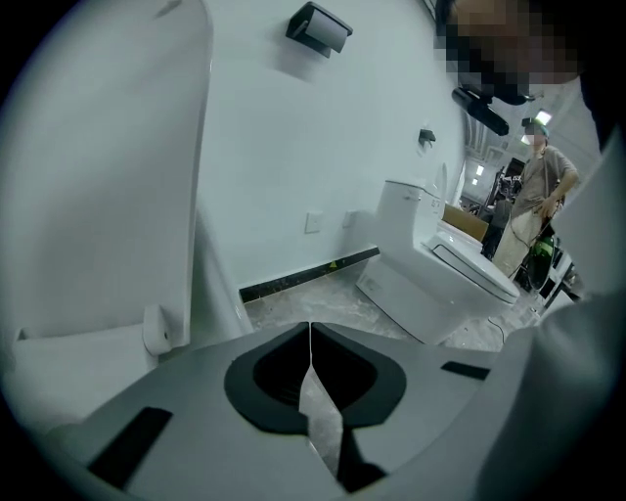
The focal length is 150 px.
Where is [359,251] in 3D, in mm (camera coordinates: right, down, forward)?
(340, 6, 970)

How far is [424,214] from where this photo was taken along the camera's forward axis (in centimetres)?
52.8

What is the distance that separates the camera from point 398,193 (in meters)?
0.503

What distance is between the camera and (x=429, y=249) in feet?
1.542

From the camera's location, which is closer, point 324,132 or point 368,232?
point 324,132

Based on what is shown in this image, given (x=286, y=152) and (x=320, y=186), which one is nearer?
(x=286, y=152)

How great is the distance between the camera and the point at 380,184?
75.9cm

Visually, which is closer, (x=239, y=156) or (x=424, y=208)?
(x=239, y=156)

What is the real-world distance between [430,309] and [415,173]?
102.4 centimetres

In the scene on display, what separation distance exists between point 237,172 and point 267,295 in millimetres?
554

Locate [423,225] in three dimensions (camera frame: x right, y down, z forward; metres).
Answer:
(0.485, -0.109, 0.536)

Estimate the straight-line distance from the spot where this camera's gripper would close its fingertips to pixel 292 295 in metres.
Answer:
0.655

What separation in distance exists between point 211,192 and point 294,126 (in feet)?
1.030

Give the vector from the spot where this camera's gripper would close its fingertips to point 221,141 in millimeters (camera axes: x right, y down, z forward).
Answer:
(-231, -333, 182)

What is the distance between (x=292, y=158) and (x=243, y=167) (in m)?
0.163

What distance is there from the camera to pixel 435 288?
449 millimetres

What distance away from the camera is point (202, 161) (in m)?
0.293

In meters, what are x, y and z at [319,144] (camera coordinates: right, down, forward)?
(0.035, -0.373, 0.449)

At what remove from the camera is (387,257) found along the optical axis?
0.617 m

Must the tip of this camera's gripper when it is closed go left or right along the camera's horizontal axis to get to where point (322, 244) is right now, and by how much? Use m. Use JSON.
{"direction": "right", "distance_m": 0.056}

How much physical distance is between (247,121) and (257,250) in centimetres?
41.9

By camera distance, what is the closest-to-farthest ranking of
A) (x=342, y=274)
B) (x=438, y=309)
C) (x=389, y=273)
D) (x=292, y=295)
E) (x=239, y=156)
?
1. (x=239, y=156)
2. (x=438, y=309)
3. (x=389, y=273)
4. (x=292, y=295)
5. (x=342, y=274)

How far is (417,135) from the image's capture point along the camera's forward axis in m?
0.747

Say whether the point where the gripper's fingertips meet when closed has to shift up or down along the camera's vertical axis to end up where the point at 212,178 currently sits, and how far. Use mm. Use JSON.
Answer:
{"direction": "up", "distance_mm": 247}

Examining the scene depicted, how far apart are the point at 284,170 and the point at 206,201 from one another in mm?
251

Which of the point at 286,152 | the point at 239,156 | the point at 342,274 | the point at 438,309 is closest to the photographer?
the point at 239,156

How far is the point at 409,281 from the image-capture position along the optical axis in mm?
569
